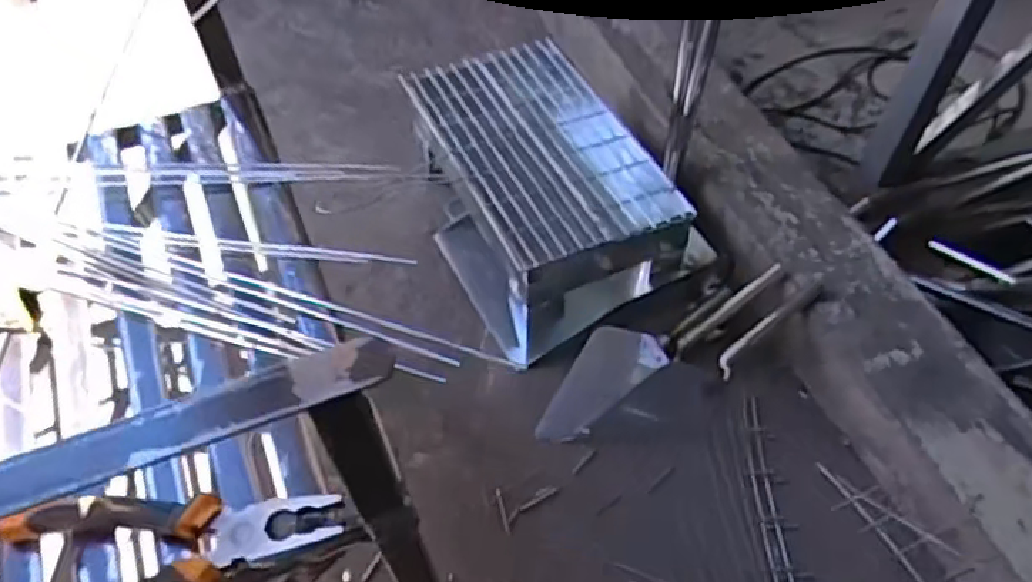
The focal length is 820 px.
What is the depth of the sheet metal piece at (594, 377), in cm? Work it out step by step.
Opposite edges: (535, 436), (651, 334)
Actual size ≈ 18.3 cm
Apparent size = √((651 - 535)² + (436 - 334)²) = 154 px
Distance from the camera = focal length × actual size / apparent size = 820 × 18.3 / 154 = 97.4 cm
